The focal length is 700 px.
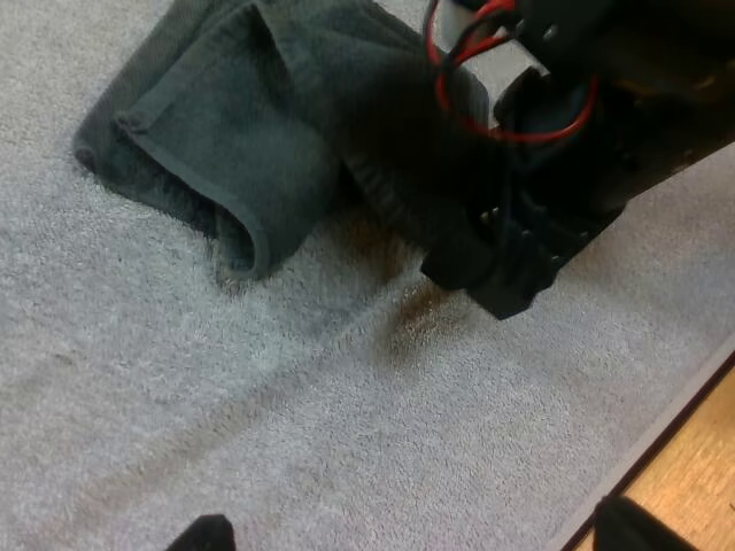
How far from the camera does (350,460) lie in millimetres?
316

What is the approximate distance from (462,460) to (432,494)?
2.2cm

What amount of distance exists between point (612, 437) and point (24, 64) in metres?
0.349

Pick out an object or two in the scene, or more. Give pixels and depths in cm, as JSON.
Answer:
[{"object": "folded towel", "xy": [231, 138], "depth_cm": 33.3}]

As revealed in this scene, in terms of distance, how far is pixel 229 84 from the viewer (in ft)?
1.118

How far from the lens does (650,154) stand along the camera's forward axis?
22.3cm

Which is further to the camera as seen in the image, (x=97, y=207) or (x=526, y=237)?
(x=97, y=207)

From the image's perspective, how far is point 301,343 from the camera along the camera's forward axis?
33.2cm

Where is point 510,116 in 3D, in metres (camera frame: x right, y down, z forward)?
(0.046, -0.061, 0.249)

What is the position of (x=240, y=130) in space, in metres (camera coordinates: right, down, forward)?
(-0.067, -0.075, 0.334)

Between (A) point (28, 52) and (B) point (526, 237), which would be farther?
(A) point (28, 52)

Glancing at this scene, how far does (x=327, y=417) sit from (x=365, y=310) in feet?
0.189

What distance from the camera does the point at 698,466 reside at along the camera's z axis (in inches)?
14.49

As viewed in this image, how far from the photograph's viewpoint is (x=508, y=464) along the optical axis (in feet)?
1.107

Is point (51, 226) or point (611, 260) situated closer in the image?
point (51, 226)

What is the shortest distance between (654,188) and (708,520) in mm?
199

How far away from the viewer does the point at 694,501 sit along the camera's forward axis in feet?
1.178

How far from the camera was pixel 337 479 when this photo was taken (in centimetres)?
31.1
